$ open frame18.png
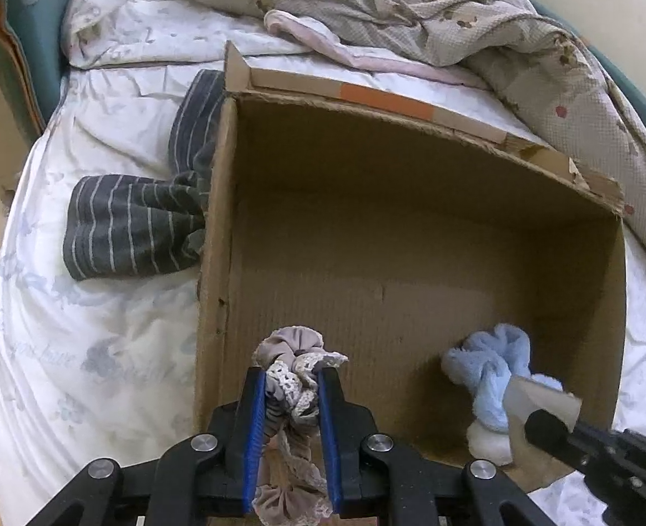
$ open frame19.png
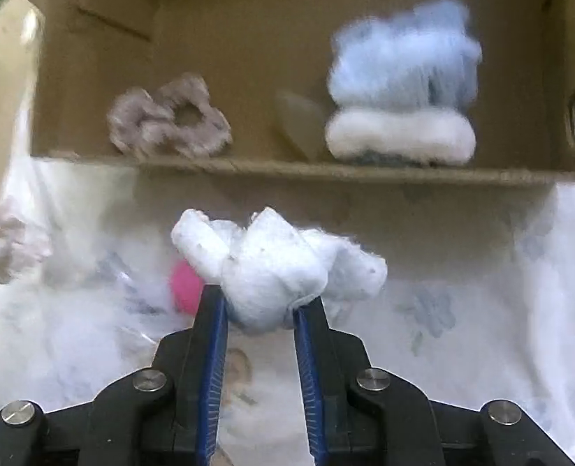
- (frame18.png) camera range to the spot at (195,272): 24.9 cm
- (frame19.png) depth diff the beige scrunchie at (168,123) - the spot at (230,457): 5.3 cm
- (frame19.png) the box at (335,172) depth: 15.1 cm
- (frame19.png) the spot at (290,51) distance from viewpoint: 25.3 cm
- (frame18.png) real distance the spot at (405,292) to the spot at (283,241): 9.4 cm
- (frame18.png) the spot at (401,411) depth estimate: 22.7 cm
